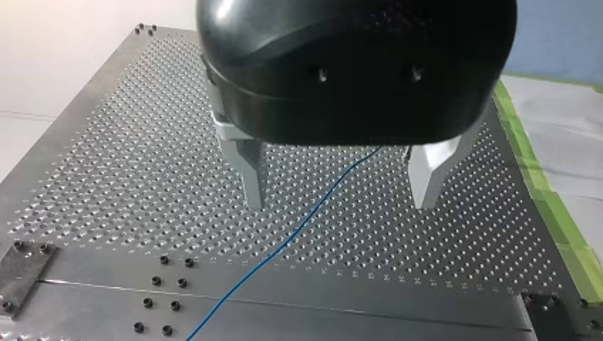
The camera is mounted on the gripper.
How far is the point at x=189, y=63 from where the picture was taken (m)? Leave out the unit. 0.909
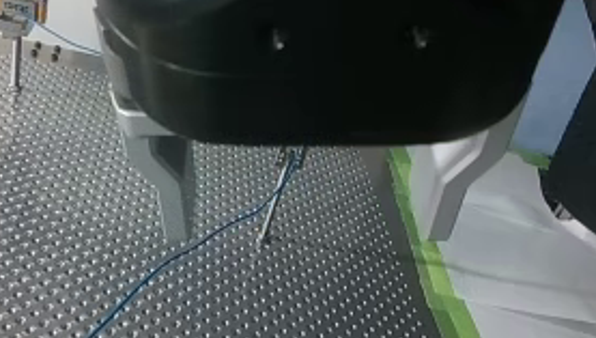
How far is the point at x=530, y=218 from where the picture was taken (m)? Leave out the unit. 1.040
